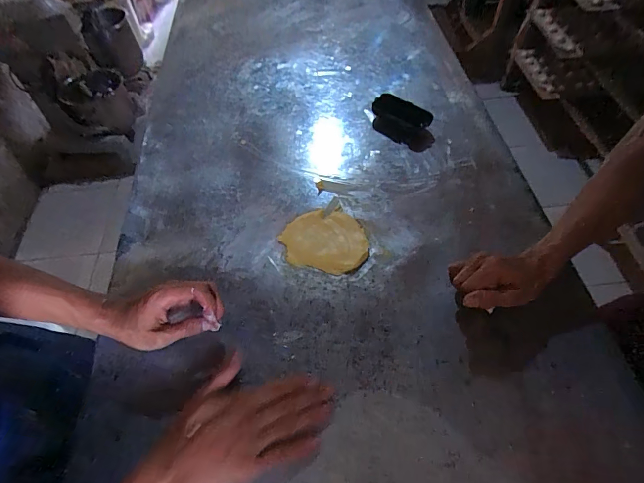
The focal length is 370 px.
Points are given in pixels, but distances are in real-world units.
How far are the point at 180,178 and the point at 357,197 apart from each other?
0.30m

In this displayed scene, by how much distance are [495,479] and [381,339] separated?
0.574 ft

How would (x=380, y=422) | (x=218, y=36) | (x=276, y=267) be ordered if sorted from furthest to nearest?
(x=218, y=36), (x=276, y=267), (x=380, y=422)

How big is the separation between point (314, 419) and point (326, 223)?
261 millimetres

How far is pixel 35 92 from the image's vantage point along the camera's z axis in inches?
74.06

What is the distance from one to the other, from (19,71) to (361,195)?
85.79 inches

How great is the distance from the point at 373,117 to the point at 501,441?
1.737 feet

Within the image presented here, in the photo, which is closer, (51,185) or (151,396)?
(151,396)

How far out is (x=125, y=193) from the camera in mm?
1987

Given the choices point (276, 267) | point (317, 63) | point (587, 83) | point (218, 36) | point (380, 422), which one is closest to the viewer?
point (380, 422)

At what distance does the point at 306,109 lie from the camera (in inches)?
27.81

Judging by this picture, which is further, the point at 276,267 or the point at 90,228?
the point at 90,228

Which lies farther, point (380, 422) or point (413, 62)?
point (413, 62)

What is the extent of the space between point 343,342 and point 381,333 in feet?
0.16

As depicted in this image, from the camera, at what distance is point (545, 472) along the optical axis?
368 mm

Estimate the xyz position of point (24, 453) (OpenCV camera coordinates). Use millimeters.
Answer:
(-305, 217, 376)

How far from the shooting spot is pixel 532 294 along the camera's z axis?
0.43 m

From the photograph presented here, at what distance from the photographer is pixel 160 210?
1.914 feet

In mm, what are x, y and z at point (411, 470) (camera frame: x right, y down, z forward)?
(91, 234, 374)

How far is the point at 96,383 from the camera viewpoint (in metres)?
0.43

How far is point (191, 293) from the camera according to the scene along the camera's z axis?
408 millimetres

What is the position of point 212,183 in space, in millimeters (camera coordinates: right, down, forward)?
(-181, -97, 611)

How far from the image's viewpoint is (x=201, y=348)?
1.476 ft
